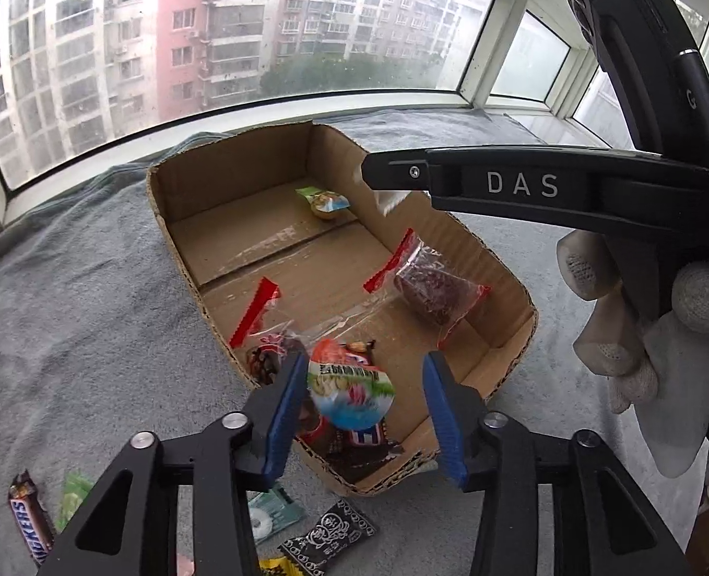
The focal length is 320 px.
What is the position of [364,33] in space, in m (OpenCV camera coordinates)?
(0.011, -0.382, 0.373)

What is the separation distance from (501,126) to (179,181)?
26.39 inches

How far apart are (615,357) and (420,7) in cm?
57.0

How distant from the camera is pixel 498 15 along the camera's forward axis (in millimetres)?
439

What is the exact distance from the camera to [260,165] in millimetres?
270

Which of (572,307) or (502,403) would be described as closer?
(502,403)

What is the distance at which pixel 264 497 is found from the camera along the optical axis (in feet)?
0.471

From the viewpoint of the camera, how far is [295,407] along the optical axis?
3.72 inches

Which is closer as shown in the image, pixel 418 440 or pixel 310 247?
pixel 418 440

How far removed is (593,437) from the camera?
6.1 cm

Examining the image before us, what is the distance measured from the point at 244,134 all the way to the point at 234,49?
171 mm

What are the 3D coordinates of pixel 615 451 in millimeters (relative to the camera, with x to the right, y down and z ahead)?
(231, 151, 188)

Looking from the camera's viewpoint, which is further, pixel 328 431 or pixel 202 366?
pixel 202 366

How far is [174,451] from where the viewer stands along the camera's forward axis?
0.068 meters

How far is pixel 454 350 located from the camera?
0.732 feet

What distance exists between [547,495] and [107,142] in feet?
1.769

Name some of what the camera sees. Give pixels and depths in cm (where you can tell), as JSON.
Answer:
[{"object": "green candy", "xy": [74, 496]}, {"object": "black-and-white packet", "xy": [330, 538], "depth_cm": 13.2}, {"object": "teal packet", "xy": [272, 515], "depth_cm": 13.8}, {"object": "open cardboard box", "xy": [507, 290], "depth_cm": 20.5}, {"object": "round jelly cup", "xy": [351, 384]}]

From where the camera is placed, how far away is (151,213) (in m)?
0.249
